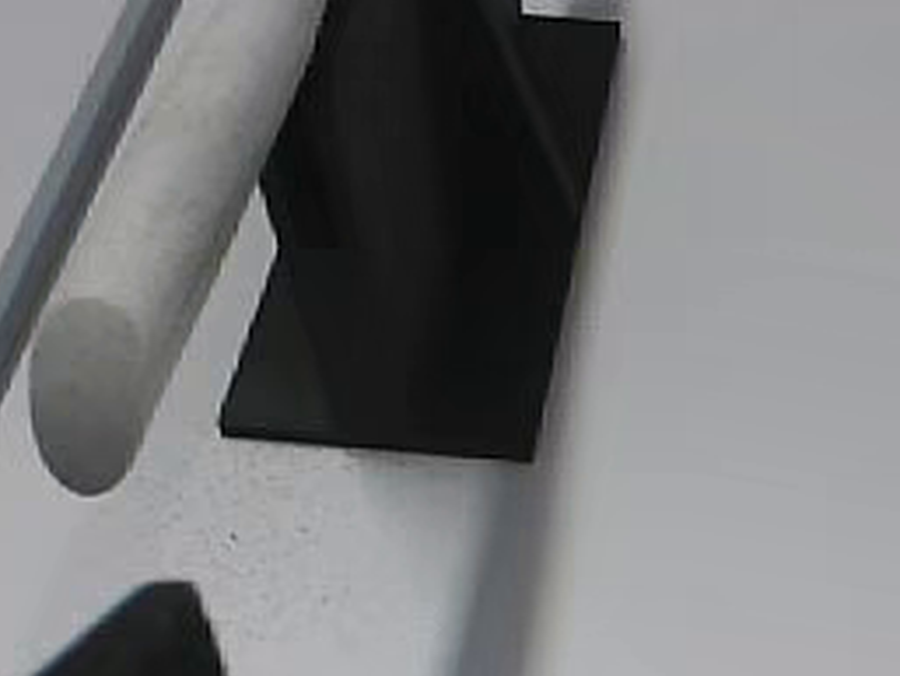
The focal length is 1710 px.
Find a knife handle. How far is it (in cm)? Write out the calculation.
Location: (197, 159)
Opposite edges: (117, 151), (248, 209)
Span in pixels = sqrt((248 - 117)**2 + (209 - 151)**2) = 143 px
Actual span ~ 2.3 cm
Distance = focal length * actual span / span in pixels = 1710 * 2.3 / 143 = 27.5 cm
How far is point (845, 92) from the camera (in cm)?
48.9
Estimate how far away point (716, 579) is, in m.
0.393
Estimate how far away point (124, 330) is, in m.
0.255
